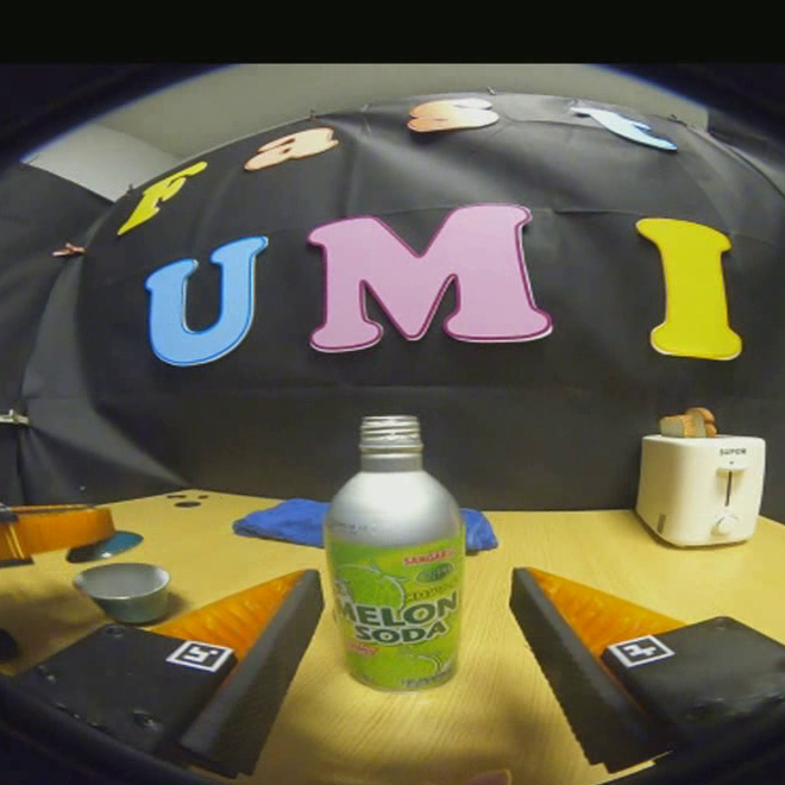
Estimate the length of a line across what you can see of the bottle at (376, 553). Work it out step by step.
Real size ≈ 7.0 cm
Endpoints: (326, 553), (464, 553)
Size in the image = 464 - 326 = 138 px
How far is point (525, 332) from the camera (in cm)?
56.7
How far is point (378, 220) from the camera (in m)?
0.59
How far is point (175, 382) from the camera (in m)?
0.69
